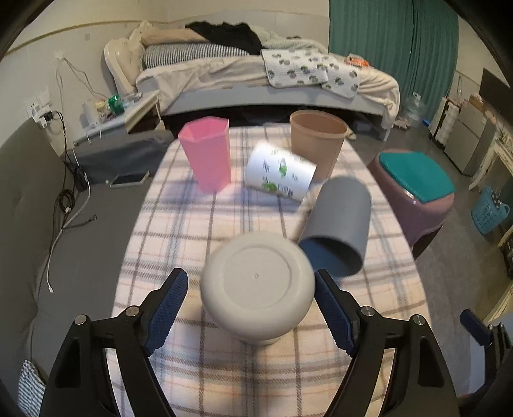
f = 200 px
Suppose a leash fixed at the camera lets a toy go as far as the round bucket-shaped cup seen at (317,140) at most. Could the toy get to the upturned plastic cup seen at (257,290)?
Answer:
yes
If the true camera distance of the faceted plastic cup seen at (206,154) were mistakenly recorded as the distance of the upturned plastic cup seen at (257,290), would the recorded value for the upturned plastic cup seen at (257,290) be too high or too low?
Answer:
too high
Using top-left origin pixel coordinates, which of the round bucket-shaped cup seen at (317,140) or the upturned plastic cup seen at (257,290) has the maximum vertical coordinate?
Answer:
the upturned plastic cup
Moving leftward in the image from the faceted plastic cup seen at (206,154), is the gripper heading away from or toward the round bucket-shaped cup seen at (317,140)?
Answer:
away from
